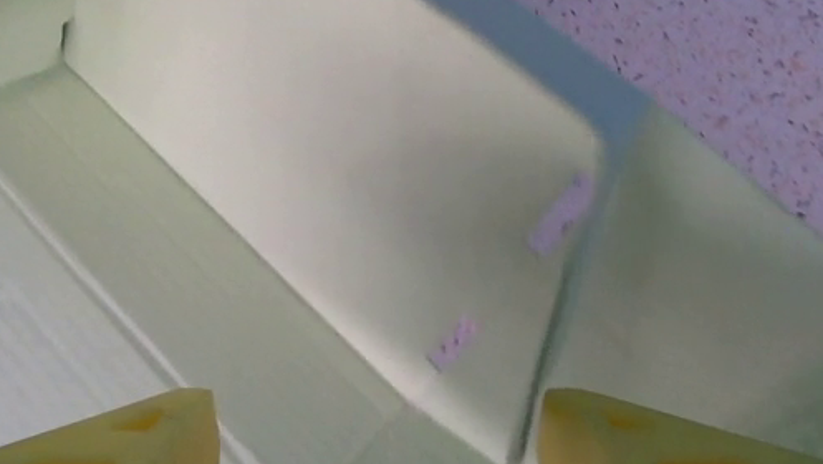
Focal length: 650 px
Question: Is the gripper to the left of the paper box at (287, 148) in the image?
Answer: no

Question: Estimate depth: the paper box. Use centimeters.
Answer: The depth is 15.4 centimetres.

